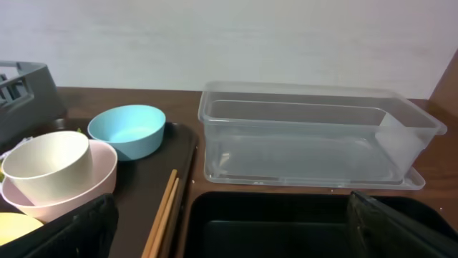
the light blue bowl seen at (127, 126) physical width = 11 centimetres
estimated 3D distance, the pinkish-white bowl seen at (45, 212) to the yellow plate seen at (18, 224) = 4 centimetres
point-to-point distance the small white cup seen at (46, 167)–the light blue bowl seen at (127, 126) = 18 centimetres
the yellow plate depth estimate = 24 centimetres
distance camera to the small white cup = 26 centimetres
